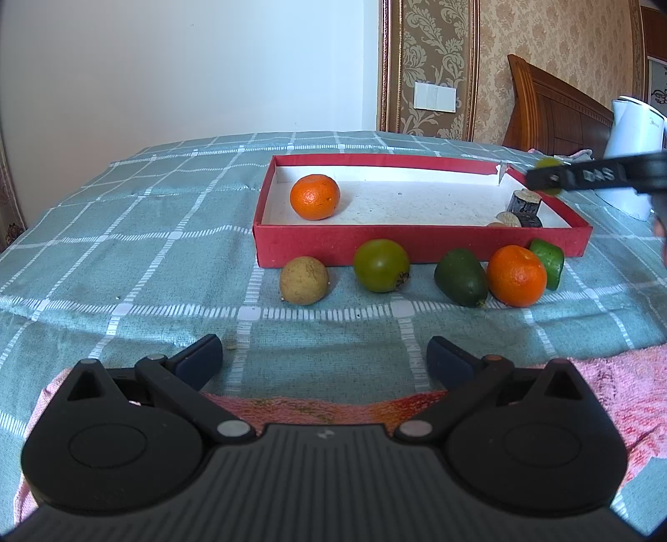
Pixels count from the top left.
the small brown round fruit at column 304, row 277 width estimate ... 2.8 centimeters.
